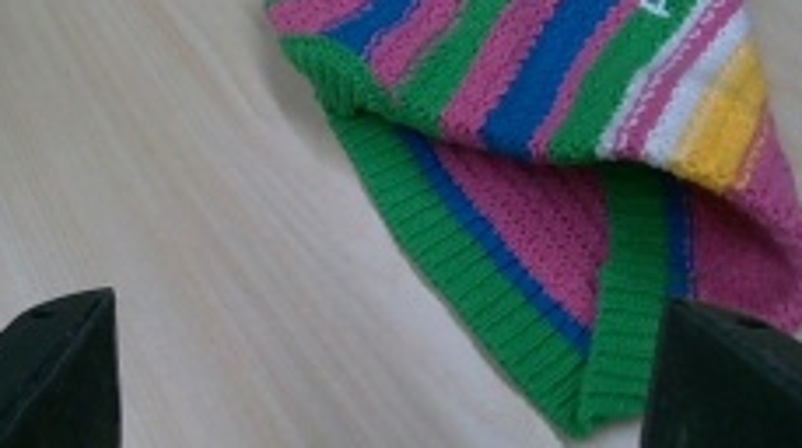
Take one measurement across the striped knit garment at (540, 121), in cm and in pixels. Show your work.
Physical span ≈ 12.7 cm
Endpoints: (379, 209), (745, 10)
Span in the image = √((745 − 379)² + (209 − 10)²) = 417 px
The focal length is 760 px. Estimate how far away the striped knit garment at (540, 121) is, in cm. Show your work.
Distance = focal length × physical span ÷ span in the image = 760 × 12.7 ÷ 417 = 23.1 cm
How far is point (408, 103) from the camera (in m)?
0.225
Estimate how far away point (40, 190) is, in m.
0.241
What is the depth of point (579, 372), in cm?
18.9
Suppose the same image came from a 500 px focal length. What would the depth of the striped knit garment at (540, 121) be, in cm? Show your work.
Distance = focal length × physical span ÷ span in the image = 500 × 12.7 ÷ 417 = 15.2 cm
